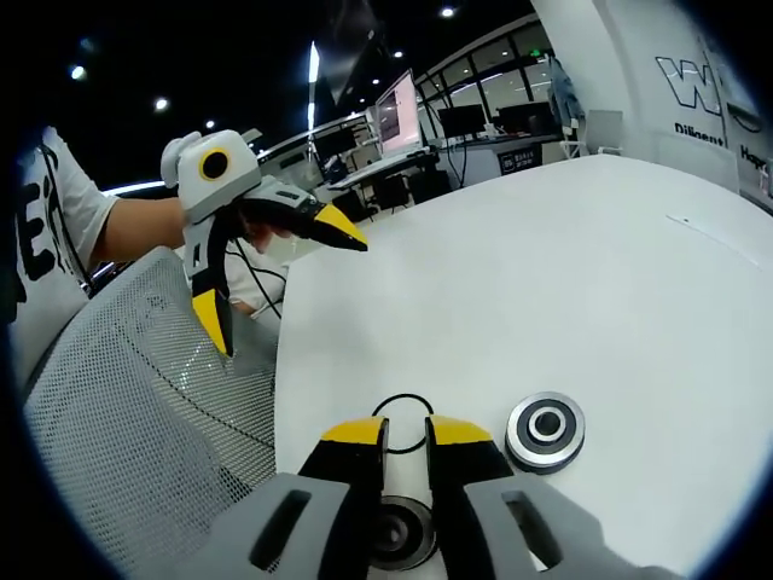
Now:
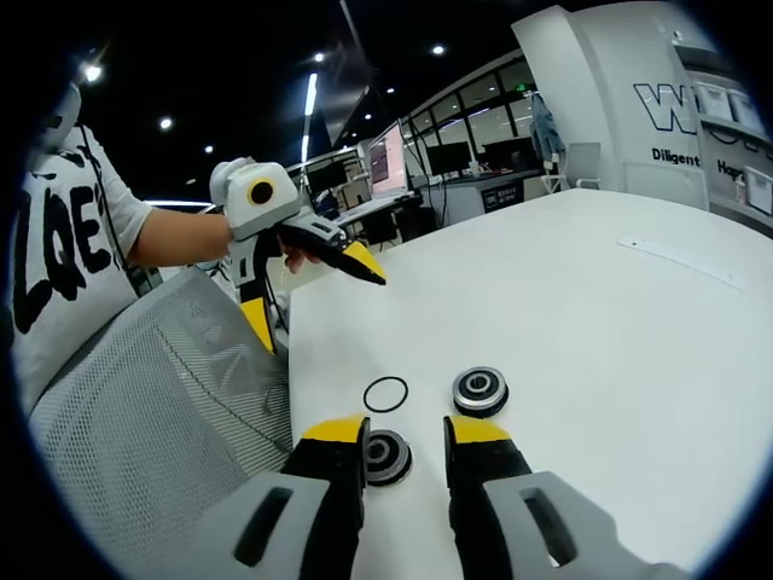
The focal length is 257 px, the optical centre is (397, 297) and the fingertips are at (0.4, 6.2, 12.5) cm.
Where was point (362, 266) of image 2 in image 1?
[339, 232]
